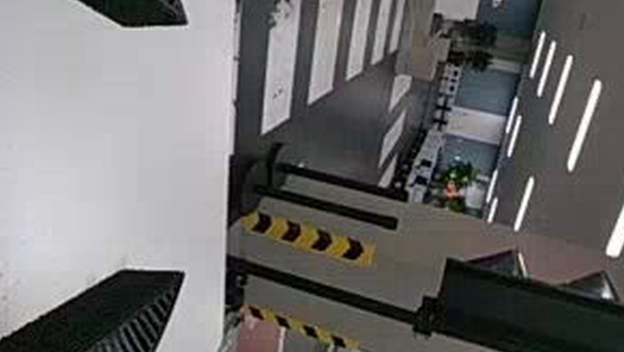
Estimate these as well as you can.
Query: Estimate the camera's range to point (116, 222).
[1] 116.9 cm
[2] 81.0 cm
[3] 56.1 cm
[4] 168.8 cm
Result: 3
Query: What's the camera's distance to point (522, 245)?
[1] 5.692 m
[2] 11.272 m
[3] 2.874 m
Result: 3
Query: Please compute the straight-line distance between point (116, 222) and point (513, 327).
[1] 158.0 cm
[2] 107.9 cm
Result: 1
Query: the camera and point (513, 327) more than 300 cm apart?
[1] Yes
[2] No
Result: 2
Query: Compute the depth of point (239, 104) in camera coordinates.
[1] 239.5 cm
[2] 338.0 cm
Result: 1
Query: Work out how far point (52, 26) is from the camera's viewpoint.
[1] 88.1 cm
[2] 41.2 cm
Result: 2
